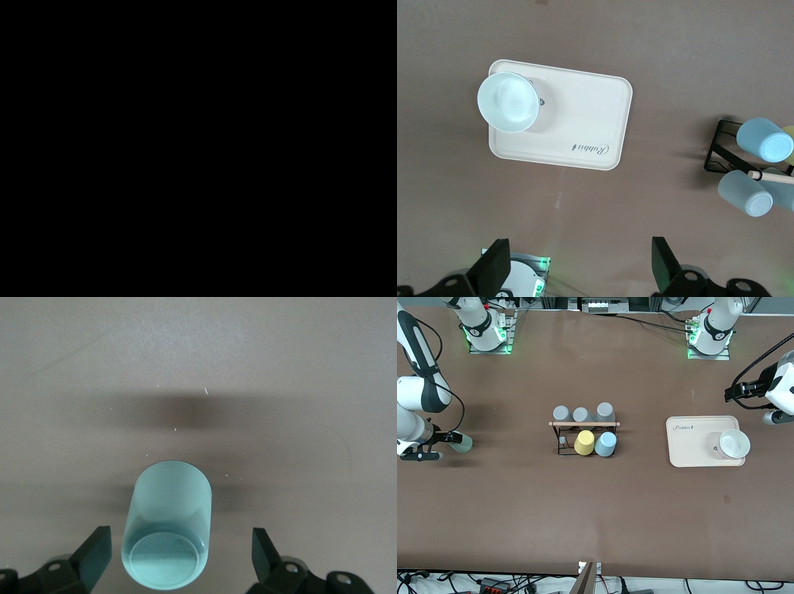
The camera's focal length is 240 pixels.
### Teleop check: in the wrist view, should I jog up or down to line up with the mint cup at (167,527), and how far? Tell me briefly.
Go 1.3 cm up.

